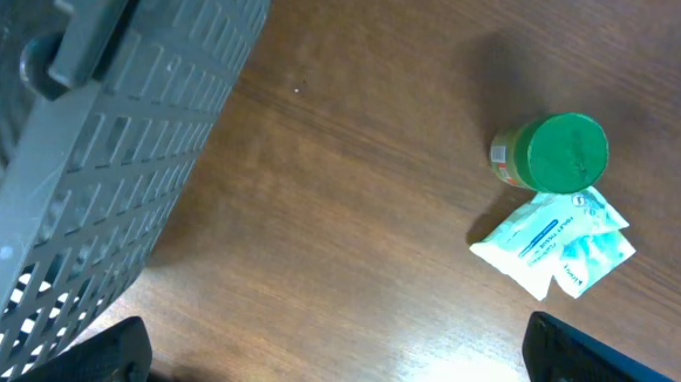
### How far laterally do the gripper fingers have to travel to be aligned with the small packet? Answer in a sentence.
The TCP must translate sideways to align with the small packet, by 204 millimetres to the right.

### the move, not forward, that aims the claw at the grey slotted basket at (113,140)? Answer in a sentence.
Depth aside, aligning with the grey slotted basket at (113,140) needs a move of 110 millimetres to the left and 18 millimetres up.

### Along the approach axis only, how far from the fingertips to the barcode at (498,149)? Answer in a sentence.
To be level with the barcode at (498,149), the gripper must still advance 274 millimetres.

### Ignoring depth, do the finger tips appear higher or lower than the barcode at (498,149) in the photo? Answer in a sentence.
The finger tips are lower in the photo.

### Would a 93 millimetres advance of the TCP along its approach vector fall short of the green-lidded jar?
Yep.

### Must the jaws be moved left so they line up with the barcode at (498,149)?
Nope.

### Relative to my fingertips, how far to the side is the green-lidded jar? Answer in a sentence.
The TCP must translate sideways to align with the green-lidded jar, by 169 millimetres to the right.

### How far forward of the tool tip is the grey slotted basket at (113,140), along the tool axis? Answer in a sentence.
The along-axis distance from the fingertips to the grey slotted basket at (113,140) works out to 106 millimetres.

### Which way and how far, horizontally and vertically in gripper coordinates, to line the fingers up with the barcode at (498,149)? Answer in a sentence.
The gripper should go 149 millimetres to the right and 42 millimetres down.

